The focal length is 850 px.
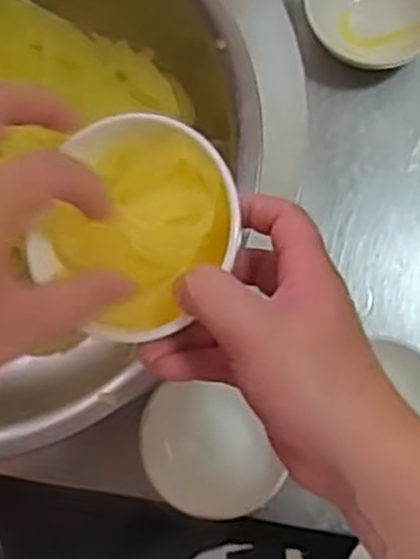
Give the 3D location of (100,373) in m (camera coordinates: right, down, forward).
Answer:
(-0.065, 0.056, 0.508)

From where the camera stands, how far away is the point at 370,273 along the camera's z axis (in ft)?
2.24

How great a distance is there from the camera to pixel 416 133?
0.69m

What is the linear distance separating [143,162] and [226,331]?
10.9 cm

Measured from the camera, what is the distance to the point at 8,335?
364 millimetres

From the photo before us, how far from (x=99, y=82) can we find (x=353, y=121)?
21.7cm

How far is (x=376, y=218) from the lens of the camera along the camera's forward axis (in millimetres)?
684

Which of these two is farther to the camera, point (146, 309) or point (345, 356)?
point (146, 309)

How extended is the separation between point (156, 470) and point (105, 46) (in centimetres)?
31.6

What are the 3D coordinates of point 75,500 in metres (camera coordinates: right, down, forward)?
(-0.229, 0.377, 1.457)

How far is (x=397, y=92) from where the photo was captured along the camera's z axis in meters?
0.70

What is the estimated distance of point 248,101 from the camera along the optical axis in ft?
1.69

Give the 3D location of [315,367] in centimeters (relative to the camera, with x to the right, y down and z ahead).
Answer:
(4.5, 3.7, 36.1)

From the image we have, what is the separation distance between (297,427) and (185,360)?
83 mm

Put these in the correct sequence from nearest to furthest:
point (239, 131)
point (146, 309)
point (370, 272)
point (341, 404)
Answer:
point (341, 404), point (146, 309), point (239, 131), point (370, 272)

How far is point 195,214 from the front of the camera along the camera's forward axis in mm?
414

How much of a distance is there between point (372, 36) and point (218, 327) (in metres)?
0.41

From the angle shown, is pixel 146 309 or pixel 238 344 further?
pixel 146 309

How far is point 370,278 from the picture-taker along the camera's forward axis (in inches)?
26.91

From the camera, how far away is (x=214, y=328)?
0.37 meters

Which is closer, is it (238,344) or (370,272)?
(238,344)

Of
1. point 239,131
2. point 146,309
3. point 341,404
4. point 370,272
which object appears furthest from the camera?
point 370,272

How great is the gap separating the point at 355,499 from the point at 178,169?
0.18 metres
